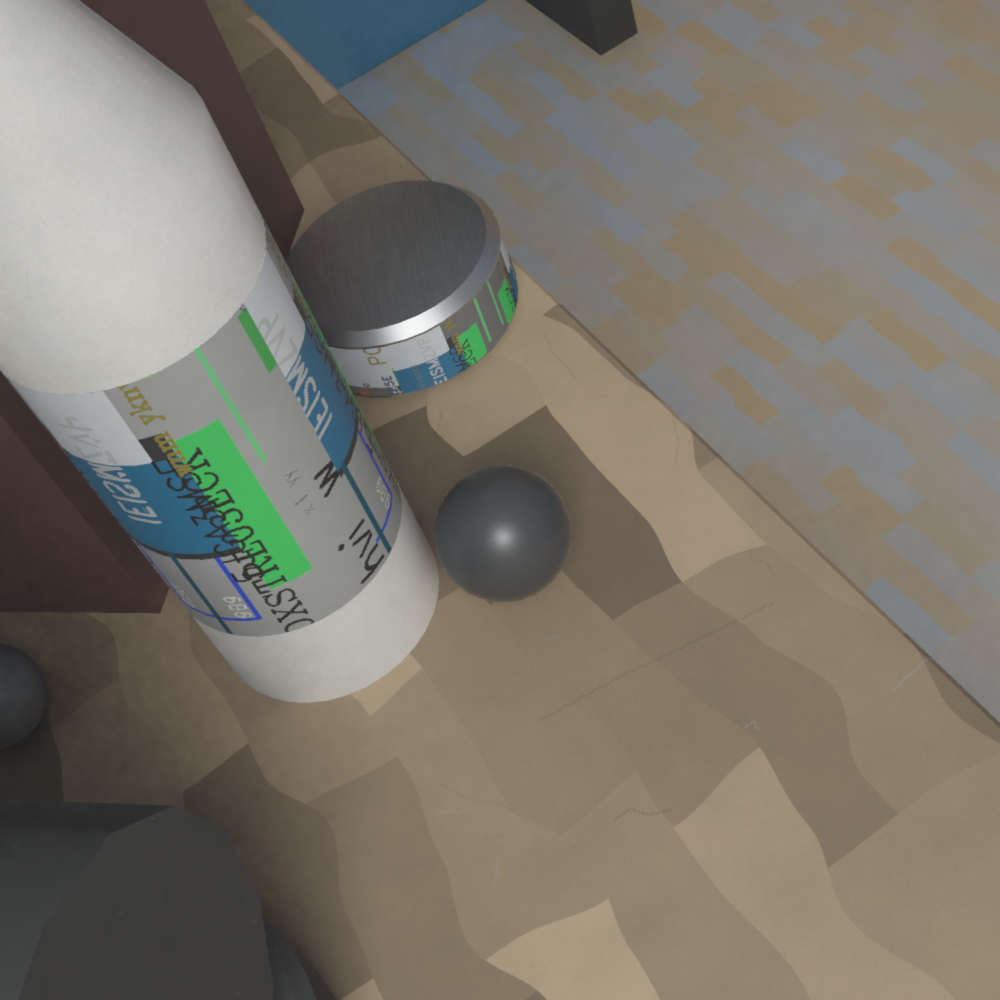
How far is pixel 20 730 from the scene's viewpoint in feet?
1.522

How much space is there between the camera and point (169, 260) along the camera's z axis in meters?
0.327

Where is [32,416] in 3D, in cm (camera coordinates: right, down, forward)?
(-13.8, -2.5, 43.1)

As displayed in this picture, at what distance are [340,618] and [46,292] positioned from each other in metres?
0.147

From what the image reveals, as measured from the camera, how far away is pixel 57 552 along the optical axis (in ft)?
1.559

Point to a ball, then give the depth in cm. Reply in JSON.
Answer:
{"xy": [503, 533], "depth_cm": 43.1}

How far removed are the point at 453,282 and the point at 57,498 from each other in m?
0.154

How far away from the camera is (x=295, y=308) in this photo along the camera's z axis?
37.5 cm

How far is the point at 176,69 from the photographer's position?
0.513 metres

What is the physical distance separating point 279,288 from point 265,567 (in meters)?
0.081

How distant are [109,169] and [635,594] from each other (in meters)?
0.213

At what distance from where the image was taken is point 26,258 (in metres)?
0.313

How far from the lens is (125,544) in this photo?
47.7cm

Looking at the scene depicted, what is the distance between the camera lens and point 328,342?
20.10 inches

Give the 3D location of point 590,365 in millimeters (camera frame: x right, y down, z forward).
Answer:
(32, -48, 515)

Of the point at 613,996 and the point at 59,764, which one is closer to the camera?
the point at 613,996

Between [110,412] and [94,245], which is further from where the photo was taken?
[110,412]
